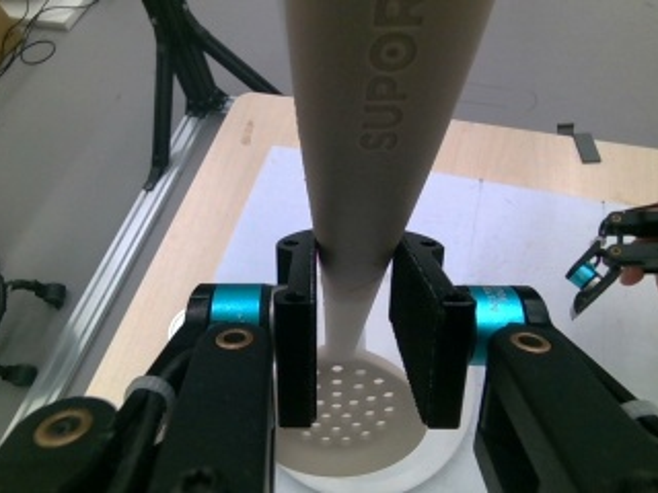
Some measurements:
Prompt: How far is the point at (233, 66) from me, looking through this camera?
Response: 1.303 meters.

Prompt: i need the depth for the point at (482, 241)
Response: 0.473 meters.

Prompt: Which would the camera see as farther away: the point at (132, 292) or the point at (617, 274)?
Response: The point at (132, 292).

Prompt: In this picture, how far from the camera is the point at (508, 204)?
Response: 0.493 meters.

Prompt: Please report the distance between the lens and the point at (595, 29).
Response: 1.553 meters.

